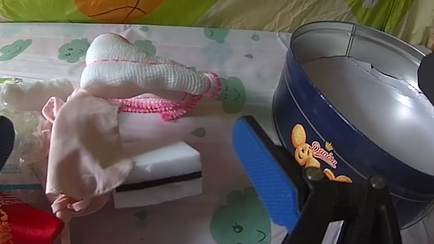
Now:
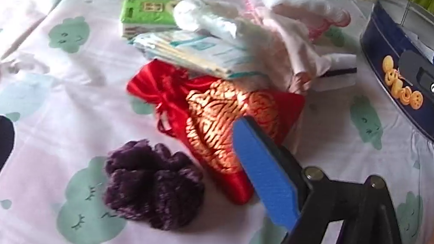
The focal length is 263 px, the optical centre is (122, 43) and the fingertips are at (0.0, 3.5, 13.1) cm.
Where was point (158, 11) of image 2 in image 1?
out of view
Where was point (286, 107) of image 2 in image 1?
[28, 241]
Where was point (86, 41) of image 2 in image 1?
out of view
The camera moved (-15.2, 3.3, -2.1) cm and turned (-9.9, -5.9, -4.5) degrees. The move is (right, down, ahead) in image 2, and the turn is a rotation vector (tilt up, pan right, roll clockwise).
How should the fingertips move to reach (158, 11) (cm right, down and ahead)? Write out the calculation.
Same point in image 1: out of view, so can't triangulate
Estimated depth: about 27.1 cm
Right of the camera = (x - centre x) * depth / focal length = (158 - 122) * 27.1 / 263 = 3.7 cm
Down from the camera = (y - centre y) * depth / focal length = (11 - 43) * 27.1 / 263 = -3.3 cm
From the fingertips = (right, down, depth) - fingertips = (3.7, -3.3, 27.1) - (0.0, 3.5, 13.1) = (3.7, -6.8, 14.0) cm
Would the fingertips close on that exact spot? no
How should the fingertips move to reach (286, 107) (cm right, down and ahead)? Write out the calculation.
Same point in image 1: (28, 241)
Lens distortion: too large to triangulate
Estimated depth: about 14.3 cm
Right of the camera: about 10.7 cm
Down from the camera: about 4.1 cm
From the fingertips = (right, down, depth) - fingertips = (10.7, 4.1, 14.3) - (0.0, 3.5, 13.1) = (10.7, 0.6, 1.2) cm
Would the fingertips close on that exact spot? no
